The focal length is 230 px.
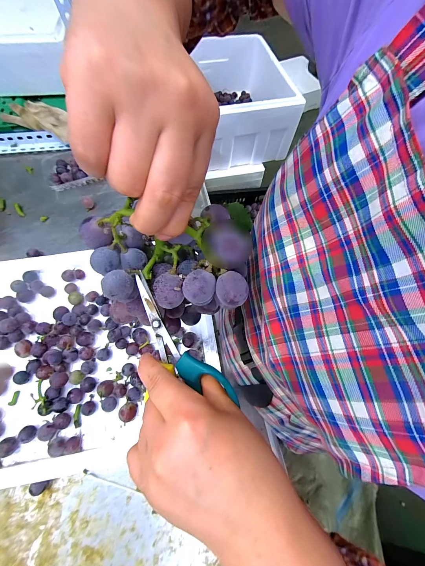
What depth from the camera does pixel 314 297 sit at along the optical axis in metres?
0.189

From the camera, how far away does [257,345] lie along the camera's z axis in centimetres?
26.1

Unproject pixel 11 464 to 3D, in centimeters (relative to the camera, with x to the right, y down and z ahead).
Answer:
(-30.2, 27.4, 34.7)

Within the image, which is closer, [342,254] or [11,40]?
[342,254]

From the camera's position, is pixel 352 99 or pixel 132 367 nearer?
pixel 352 99

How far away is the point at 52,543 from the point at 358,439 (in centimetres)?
45.4

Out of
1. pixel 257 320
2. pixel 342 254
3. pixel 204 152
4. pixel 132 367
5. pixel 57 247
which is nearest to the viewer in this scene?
pixel 204 152

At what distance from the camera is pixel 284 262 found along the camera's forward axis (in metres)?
0.211

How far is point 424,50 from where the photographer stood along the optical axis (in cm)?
13.2

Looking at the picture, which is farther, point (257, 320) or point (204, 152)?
point (257, 320)

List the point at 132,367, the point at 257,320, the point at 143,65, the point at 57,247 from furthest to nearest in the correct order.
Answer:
the point at 57,247
the point at 132,367
the point at 257,320
the point at 143,65

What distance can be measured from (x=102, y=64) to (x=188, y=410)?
0.580ft

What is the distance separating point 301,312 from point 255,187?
817 mm

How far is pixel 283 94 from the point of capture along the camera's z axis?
0.959 meters

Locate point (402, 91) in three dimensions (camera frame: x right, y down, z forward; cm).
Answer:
(11.2, -11.3, 13.6)

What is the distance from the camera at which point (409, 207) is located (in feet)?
0.440

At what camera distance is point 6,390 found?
38.9 cm

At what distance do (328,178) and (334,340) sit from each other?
4.77 inches

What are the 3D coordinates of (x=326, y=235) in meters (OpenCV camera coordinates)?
(0.092, -0.038, 0.186)

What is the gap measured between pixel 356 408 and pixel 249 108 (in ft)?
2.561

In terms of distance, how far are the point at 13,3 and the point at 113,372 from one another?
1003 mm

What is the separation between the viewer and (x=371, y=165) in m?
0.154

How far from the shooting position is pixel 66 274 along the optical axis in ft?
1.496
